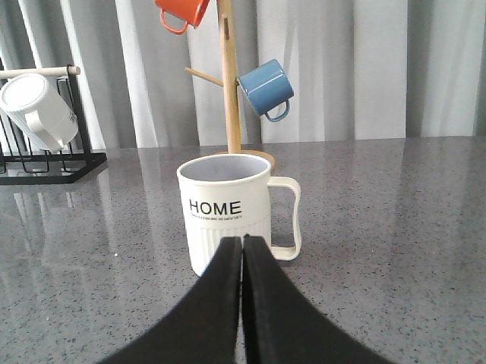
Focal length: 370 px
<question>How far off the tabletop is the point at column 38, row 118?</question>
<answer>10.5cm</answer>
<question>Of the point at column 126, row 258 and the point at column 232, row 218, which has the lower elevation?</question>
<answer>the point at column 126, row 258</answer>
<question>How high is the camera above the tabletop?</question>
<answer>19.8cm</answer>
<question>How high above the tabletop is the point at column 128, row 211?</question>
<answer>0.0cm</answer>
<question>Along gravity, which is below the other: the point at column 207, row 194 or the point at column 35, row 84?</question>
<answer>the point at column 207, row 194</answer>
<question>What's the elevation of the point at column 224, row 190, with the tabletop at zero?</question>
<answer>8.8cm</answer>
